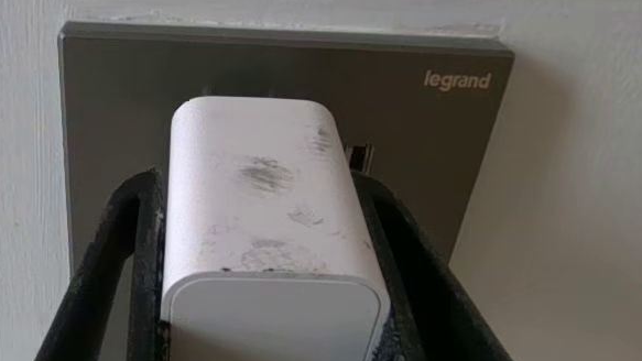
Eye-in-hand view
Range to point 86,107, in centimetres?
12.9 centimetres or so.
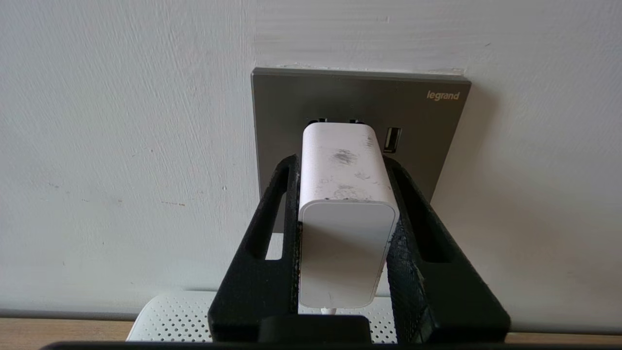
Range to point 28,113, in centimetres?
13.9 centimetres or so.
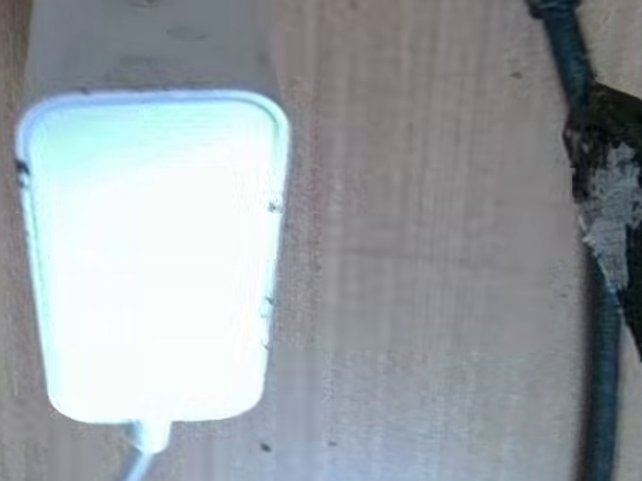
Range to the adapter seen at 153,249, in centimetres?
10.3 centimetres or so.
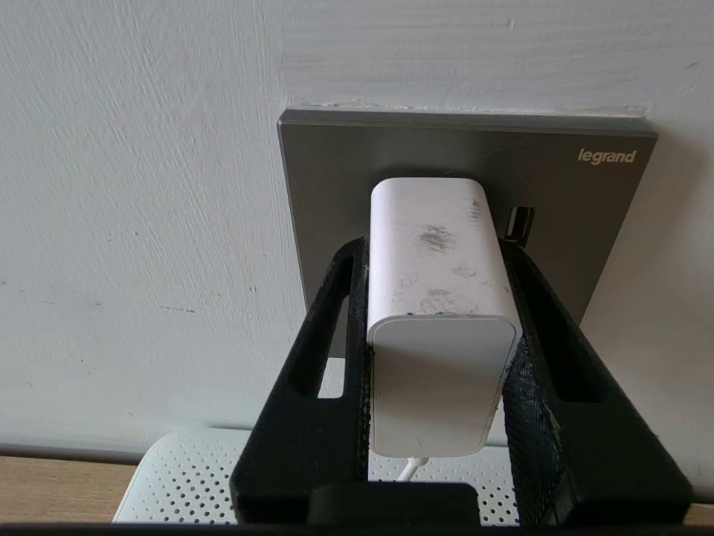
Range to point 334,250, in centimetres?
13.1 centimetres or so.
